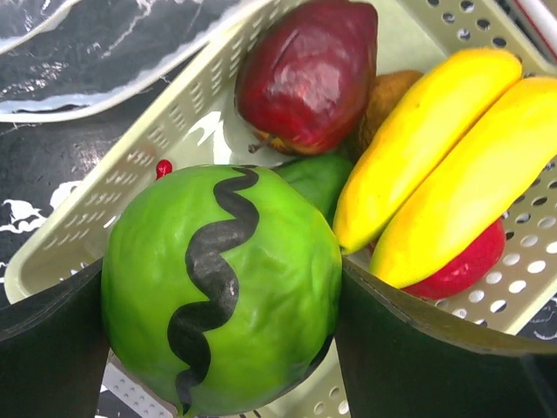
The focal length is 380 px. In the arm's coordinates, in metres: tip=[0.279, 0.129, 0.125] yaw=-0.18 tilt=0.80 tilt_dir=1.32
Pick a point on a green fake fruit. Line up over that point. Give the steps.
Green fake fruit: at (222, 260)
Spot straight below the gripper: (209, 257)
Gap right in the picture ≈ 0.001 m
Gap up in the picture ≈ 0.009 m
Picture right, in the arm's axes = (cos(yaw), sin(yaw)) = (cos(-0.18), sin(-0.18)) = (0.984, -0.179)
Picture up, in the arm's axes = (-sin(yaw), cos(yaw)) = (0.179, 0.984)
Move = gap right × picture right + gap up × picture up = 0.001 × (0.984, -0.179) + 0.009 × (0.179, 0.984) = (0.003, 0.009) m
New position = tip + move = (0.279, 0.129) + (0.003, 0.009) = (0.282, 0.138) m
Distance to move = √(0.003² + 0.009²) = 0.009 m
Lined up before the move (within 0.02 m)? 0.009 < 0.02, so yes
